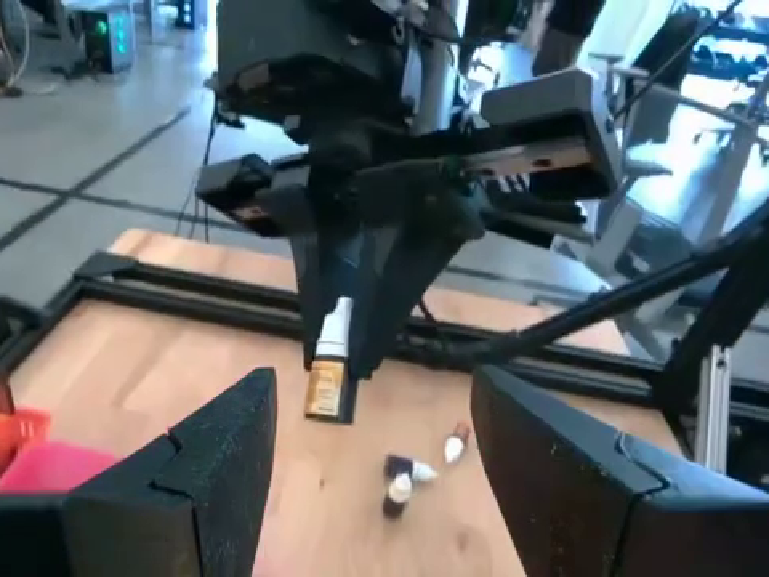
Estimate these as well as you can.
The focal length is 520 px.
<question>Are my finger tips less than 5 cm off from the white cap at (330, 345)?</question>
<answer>no</answer>
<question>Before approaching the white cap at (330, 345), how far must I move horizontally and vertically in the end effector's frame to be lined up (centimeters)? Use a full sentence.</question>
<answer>To center the white cap at (330, 345) on the tool axis, the gripper moves 0.8 cm left and 3.1 cm down.</answer>
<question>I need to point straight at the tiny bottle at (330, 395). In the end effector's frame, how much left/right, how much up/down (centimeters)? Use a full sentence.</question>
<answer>Aligning the claw with the tiny bottle at (330, 395) in the gripper frame takes 0.8 cm left and 4.5 cm down.</answer>
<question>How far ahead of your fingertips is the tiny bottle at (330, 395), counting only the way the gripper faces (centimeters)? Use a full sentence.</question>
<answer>The along-axis distance from the fingertips to the tiny bottle at (330, 395) works out to 7.0 cm.</answer>
